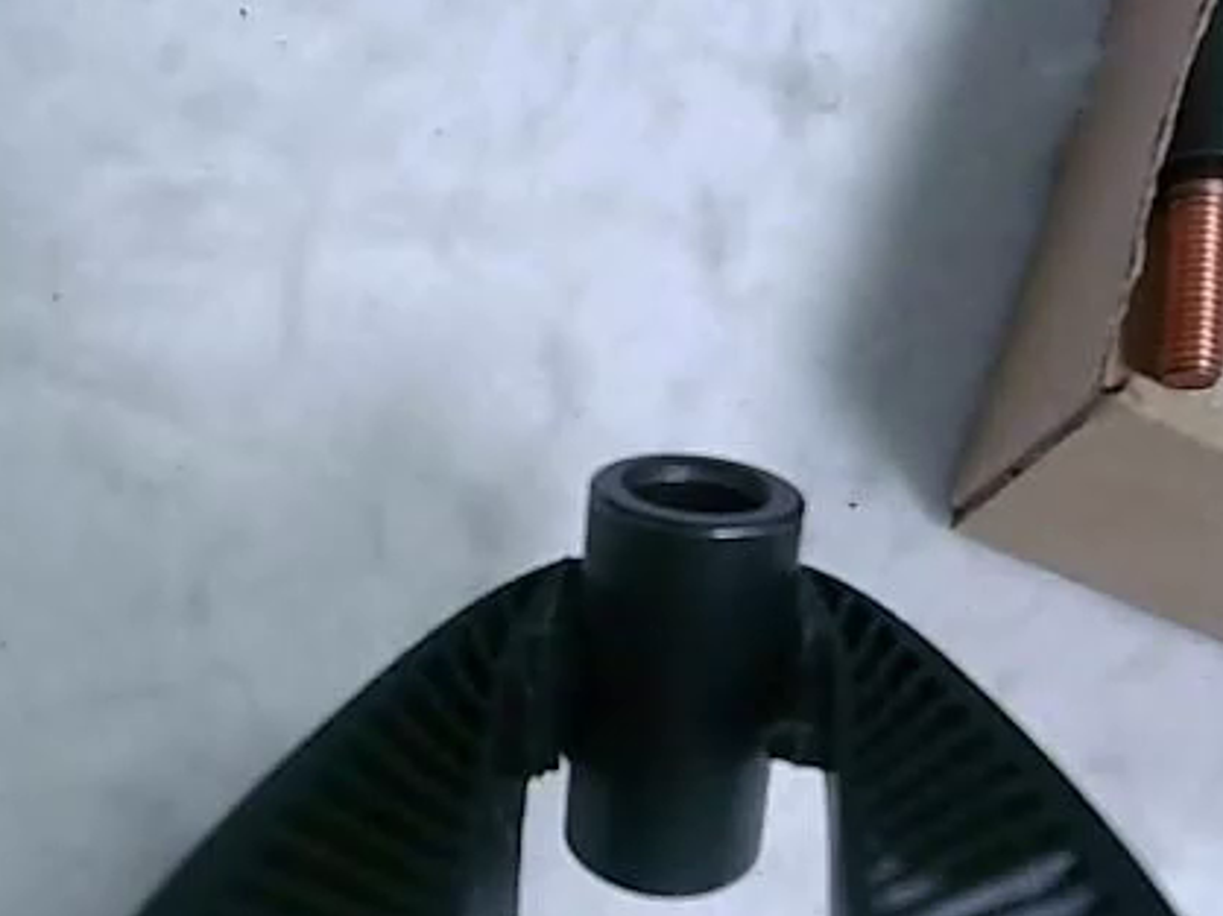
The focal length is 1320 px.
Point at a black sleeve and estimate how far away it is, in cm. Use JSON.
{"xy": [683, 730], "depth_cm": 12.0}
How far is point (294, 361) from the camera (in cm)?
18.5
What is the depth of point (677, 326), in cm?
19.5
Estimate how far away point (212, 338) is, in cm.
18.5
